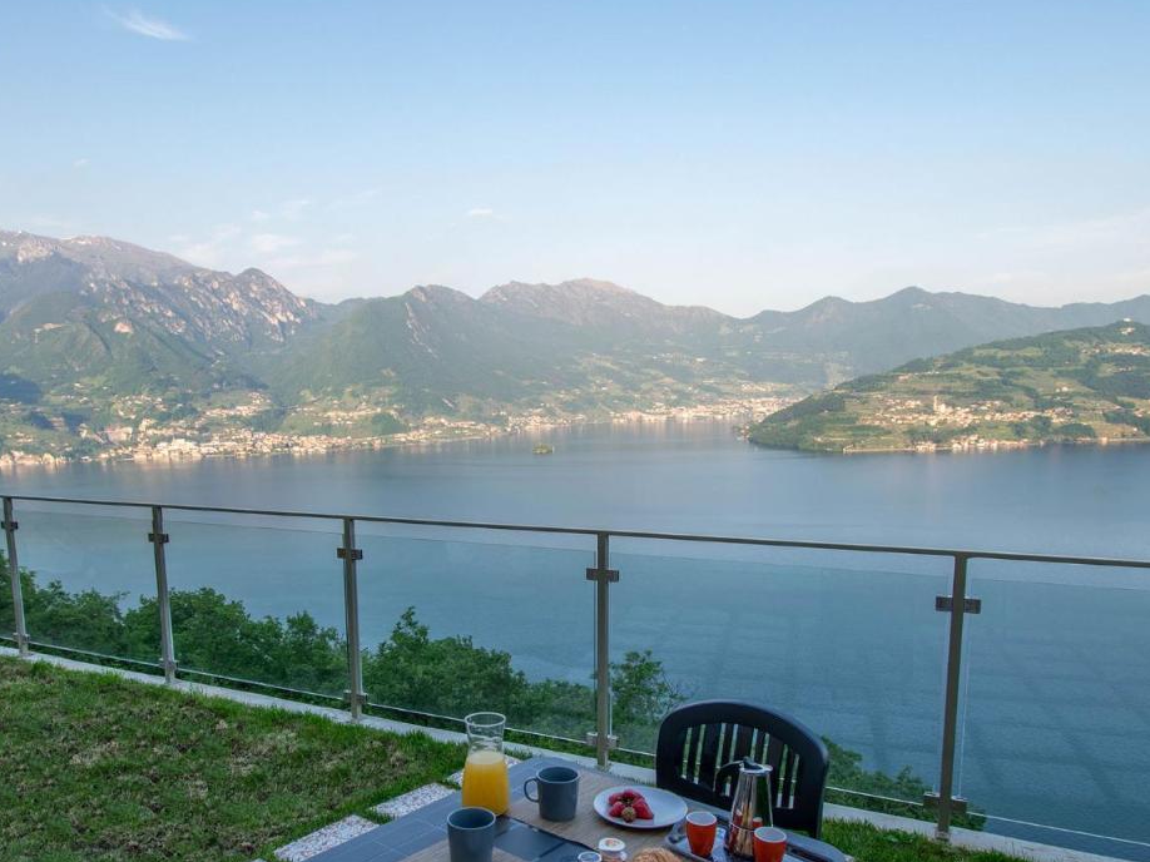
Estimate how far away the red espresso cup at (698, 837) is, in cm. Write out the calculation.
Edges: (700, 811), (700, 857)
True size ~ 9.2 cm
Apparent size = 857 - 811 = 46 px
Focal length ~ 790 px
Depth = focal length * true size / apparent size = 790 * 9.2 / 46 = 158.0 cm
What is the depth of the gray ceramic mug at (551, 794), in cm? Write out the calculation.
Edges: (551, 765), (551, 822)
True size ~ 12.9 cm
Apparent size = 822 - 765 = 57 px
Depth = focal length * true size / apparent size = 790 * 12.9 / 57 = 178.8 cm
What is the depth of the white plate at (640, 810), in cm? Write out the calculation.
Edges: (594, 800), (685, 814)
True size ~ 20.9 cm
Apparent size = sqrt((685 - 594)**2 + (814 - 800)**2) = 92 px
Depth = focal length * true size / apparent size = 790 * 20.9 / 92 = 179.5 cm
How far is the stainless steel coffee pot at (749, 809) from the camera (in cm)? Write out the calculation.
Edges: (745, 759), (748, 859)
True size ~ 19.9 cm
Apparent size = sqrt((748 - 745)**2 + (859 - 759)**2) = 100 px
Depth = focal length * true size / apparent size = 790 * 19.9 / 100 = 157.2 cm
